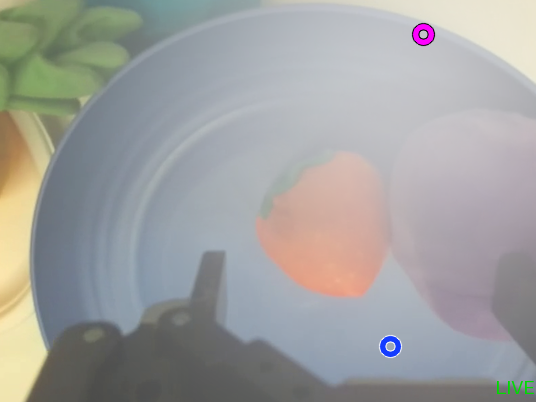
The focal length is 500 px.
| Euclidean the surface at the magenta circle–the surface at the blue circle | 14.4 cm |
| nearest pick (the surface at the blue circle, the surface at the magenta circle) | the surface at the magenta circle |
